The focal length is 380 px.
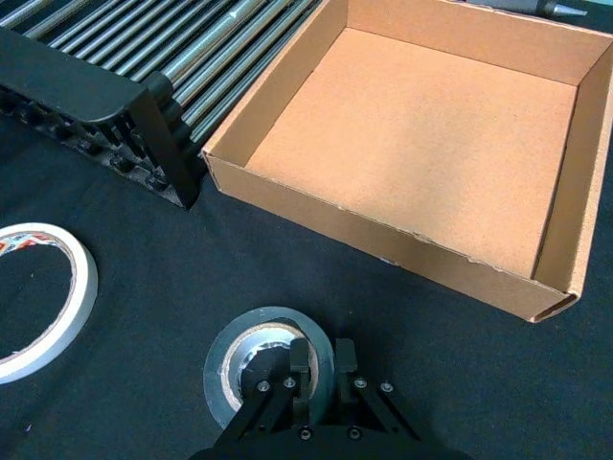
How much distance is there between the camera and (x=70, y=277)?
0.729ft

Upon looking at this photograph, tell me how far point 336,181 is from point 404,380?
12.7 cm

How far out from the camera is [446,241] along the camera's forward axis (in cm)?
22.1

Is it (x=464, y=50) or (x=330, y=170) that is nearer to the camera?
(x=330, y=170)

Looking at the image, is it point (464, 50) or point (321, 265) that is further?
point (464, 50)

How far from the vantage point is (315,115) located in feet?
0.907

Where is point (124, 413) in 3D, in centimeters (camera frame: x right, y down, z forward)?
(-9.0, 8.7, 18.4)

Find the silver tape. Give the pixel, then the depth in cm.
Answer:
(261, 359), 18.7 cm

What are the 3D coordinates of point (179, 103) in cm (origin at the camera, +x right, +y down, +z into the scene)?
(-7.0, -7.2, 20.3)

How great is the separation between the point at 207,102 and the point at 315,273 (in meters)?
0.121

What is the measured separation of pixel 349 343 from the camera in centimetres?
17.2

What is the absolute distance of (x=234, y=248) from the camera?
0.226m

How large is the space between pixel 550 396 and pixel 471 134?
16.8 cm

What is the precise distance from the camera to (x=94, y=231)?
23.8cm

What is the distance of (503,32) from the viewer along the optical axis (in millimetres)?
274

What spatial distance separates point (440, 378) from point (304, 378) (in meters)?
0.072

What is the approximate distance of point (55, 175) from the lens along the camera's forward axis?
0.865 feet
